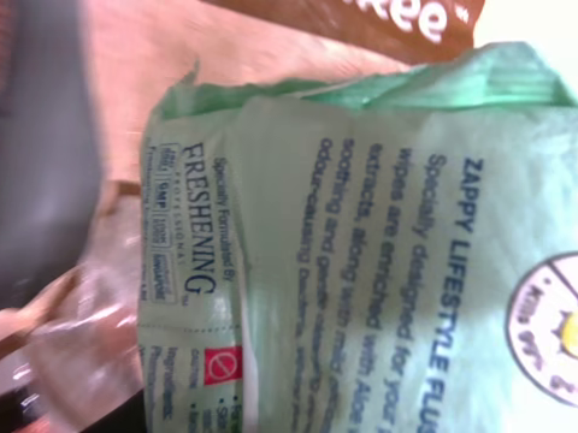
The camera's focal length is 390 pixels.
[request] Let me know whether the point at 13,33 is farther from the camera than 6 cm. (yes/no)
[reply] Yes.
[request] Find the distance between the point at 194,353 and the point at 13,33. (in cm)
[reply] 10.9
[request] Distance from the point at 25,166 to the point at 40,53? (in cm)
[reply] 3.4
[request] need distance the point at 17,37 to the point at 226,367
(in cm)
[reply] 11.3
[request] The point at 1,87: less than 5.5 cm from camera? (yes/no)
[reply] No.
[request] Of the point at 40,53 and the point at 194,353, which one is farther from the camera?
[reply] point at 40,53
